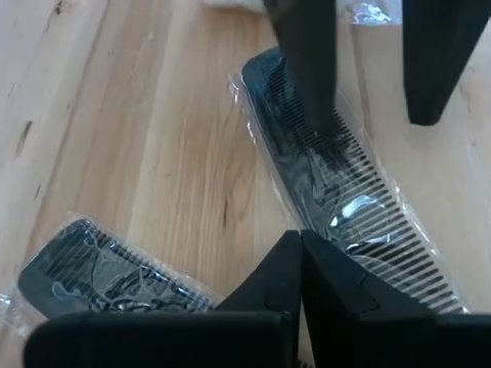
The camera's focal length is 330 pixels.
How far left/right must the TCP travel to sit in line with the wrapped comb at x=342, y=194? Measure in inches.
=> 0.6 inches to the right.
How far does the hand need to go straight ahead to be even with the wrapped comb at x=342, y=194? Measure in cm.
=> 1.4 centimetres.
